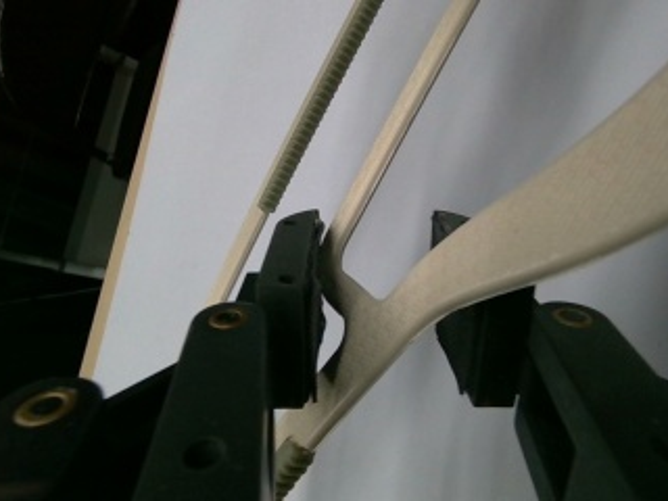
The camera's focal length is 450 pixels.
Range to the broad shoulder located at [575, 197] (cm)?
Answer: 6 cm.
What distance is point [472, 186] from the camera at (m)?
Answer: 0.17 m.
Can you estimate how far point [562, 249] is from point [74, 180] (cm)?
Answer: 156 cm.
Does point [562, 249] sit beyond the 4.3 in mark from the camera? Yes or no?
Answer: No.
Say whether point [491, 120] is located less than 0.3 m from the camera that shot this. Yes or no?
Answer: Yes.
